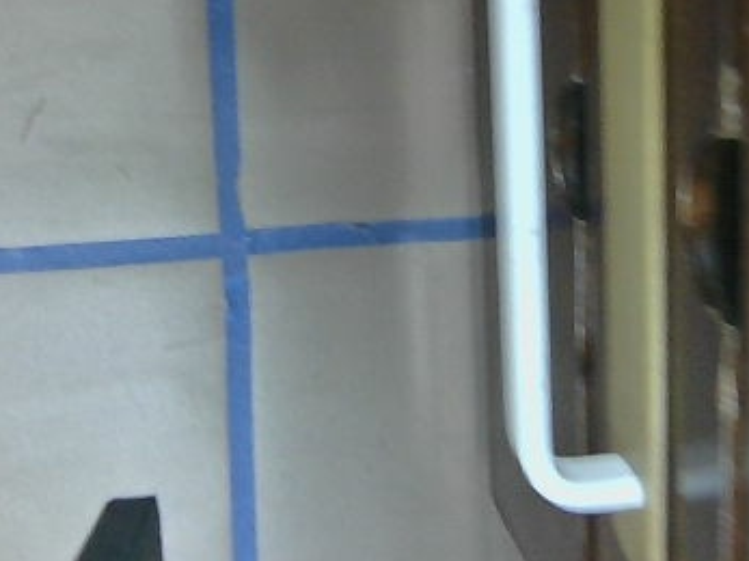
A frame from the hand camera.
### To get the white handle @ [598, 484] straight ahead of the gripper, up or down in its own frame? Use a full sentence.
In the gripper's frame, pointing straight at the white handle @ [598, 484] requires the gripper to move down.

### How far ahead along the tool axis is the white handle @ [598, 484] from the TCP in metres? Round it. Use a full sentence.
The white handle @ [598, 484] lies ahead of the gripper tips, along the gripper axis, by 0.09 m.

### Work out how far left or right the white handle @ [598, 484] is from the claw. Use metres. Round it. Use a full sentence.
The lateral shift required before the jaws line up with the white handle @ [598, 484] is 0.04 m right.

